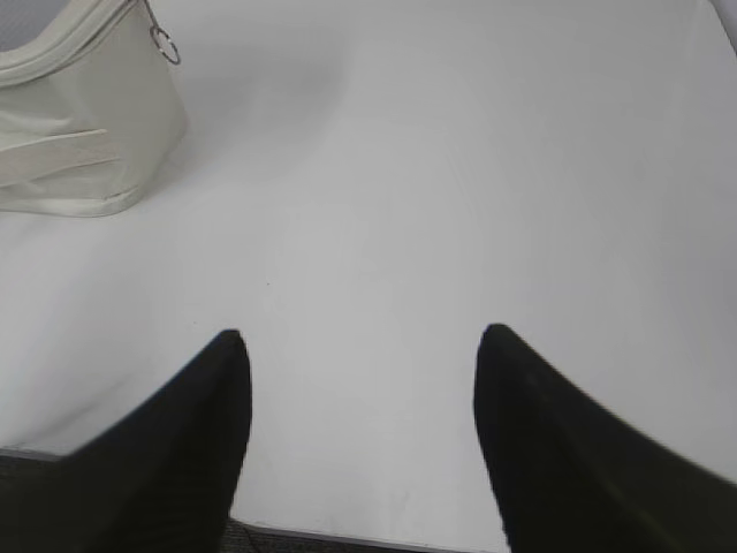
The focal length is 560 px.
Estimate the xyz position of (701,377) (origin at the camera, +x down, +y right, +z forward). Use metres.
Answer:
(0.078, 0.211, 0.363)

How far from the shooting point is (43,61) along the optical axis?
1.134 feet

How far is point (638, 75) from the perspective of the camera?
0.526 meters

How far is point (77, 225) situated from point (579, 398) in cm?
43.4

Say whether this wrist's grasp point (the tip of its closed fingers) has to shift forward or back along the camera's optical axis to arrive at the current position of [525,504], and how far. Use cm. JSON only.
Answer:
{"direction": "back", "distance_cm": 2.8}

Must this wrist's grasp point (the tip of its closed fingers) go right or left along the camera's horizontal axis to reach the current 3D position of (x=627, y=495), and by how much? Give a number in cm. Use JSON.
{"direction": "right", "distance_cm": 3.0}

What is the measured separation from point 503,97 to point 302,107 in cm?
18.2

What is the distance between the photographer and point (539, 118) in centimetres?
49.6

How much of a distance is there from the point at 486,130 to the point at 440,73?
0.084m

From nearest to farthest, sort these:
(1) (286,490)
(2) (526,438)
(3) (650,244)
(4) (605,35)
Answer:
(2) (526,438) → (1) (286,490) → (3) (650,244) → (4) (605,35)

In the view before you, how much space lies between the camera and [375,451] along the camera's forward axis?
33.9 centimetres

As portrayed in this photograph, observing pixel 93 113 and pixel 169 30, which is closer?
pixel 93 113

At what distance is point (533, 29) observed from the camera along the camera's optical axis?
566mm

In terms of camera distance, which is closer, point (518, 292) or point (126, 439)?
point (126, 439)

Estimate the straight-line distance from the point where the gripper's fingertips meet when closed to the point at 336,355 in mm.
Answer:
257

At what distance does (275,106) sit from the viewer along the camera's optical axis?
50.9cm

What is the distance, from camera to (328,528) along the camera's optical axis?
0.316m

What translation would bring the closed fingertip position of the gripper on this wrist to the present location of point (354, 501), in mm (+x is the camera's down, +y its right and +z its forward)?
(115, -8, 203)

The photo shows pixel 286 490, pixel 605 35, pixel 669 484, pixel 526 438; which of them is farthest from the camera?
pixel 605 35

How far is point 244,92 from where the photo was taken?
519mm

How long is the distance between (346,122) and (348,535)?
32.7cm

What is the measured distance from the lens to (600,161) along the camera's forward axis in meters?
0.467

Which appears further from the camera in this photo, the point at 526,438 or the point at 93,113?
the point at 93,113

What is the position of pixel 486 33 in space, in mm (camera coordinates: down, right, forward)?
(-219, 114, 562)

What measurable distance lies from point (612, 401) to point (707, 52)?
381 mm

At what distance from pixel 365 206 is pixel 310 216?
4.4 cm

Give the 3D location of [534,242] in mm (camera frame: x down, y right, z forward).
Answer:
(-10, 122, 423)
